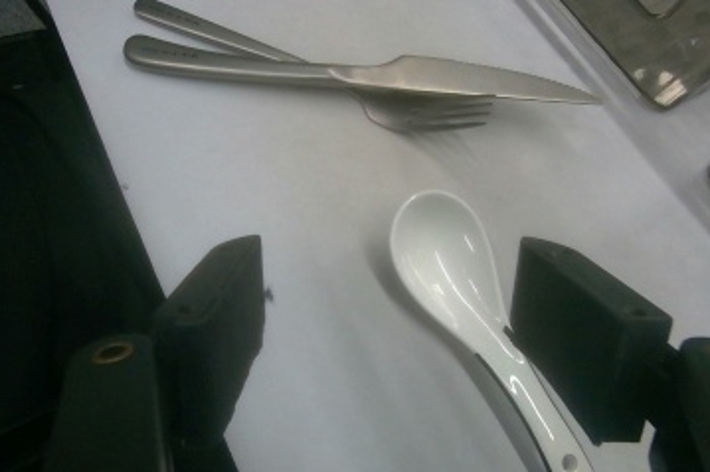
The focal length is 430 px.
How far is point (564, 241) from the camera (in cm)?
20.0
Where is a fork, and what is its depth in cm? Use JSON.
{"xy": [406, 113], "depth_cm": 21.2}
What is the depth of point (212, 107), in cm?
20.8
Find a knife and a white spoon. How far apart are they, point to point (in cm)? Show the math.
Knife: pixel (422, 76), depth: about 20.5 cm
White spoon: pixel (442, 253), depth: about 17.9 cm
Gap across the image: about 8.4 cm
Depth gap = 20.5 - 17.9 = 2.6 cm
Total distance = sqrt(gap across the image^2 + depth gap^2) = sqrt(8.4^2 + 2.6^2) = 8.8 cm
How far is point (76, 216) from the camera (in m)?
0.222
